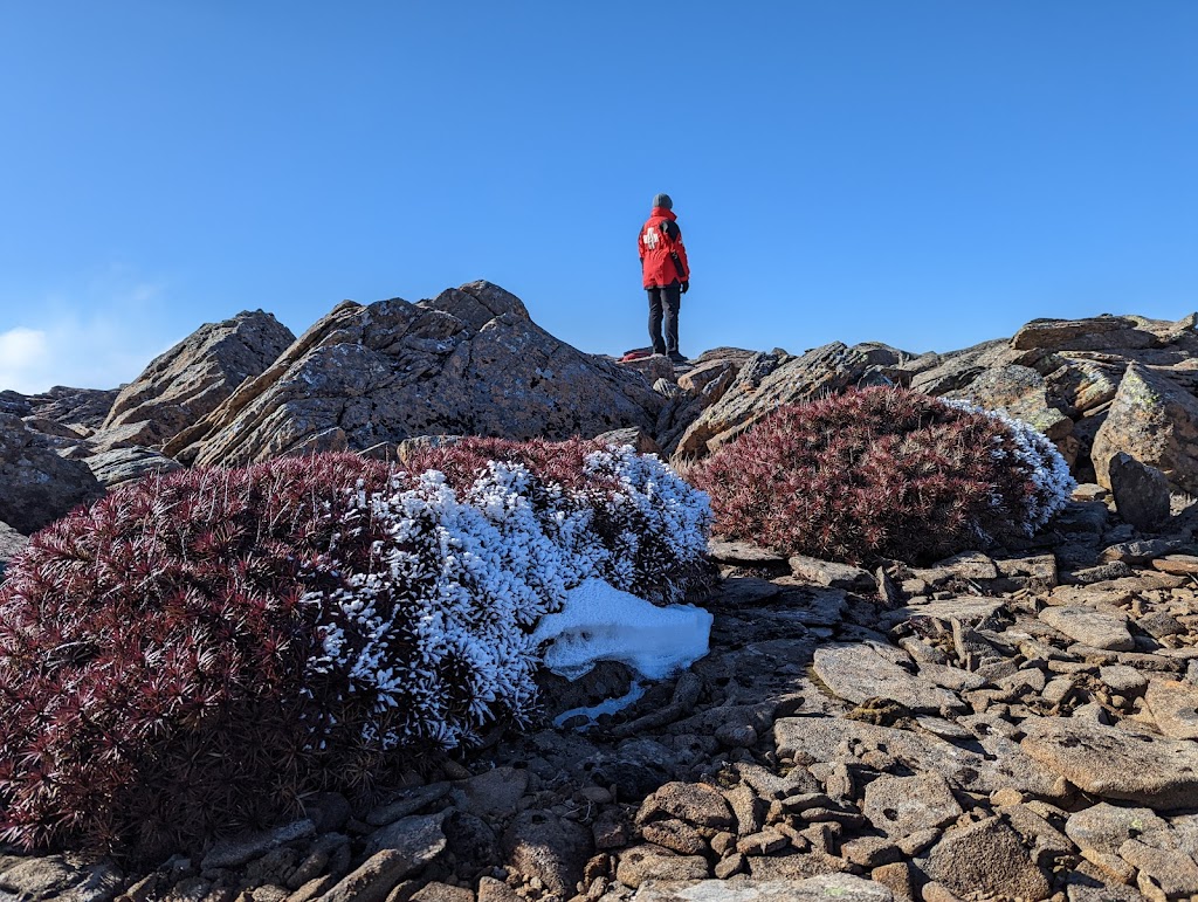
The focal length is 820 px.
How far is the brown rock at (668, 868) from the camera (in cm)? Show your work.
Opposite edges: (615, 873), (706, 860)
Actual size ≈ 36.4 cm
Size in pixels = √((706 - 615)² + (873 - 860)²) = 92 px
Distance from the camera = focal length · actual size / size in pixels = 820 · 36.4 / 92 = 324.4 cm
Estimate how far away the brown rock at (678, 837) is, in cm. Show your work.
Opposite edges: (642, 826), (706, 851)
Actual size ≈ 28.7 cm
Size in pixels = √((706 - 642)² + (851 - 826)²) = 69 px
Distance from the camera = focal length · actual size / size in pixels = 820 · 28.7 / 69 = 341.1 cm
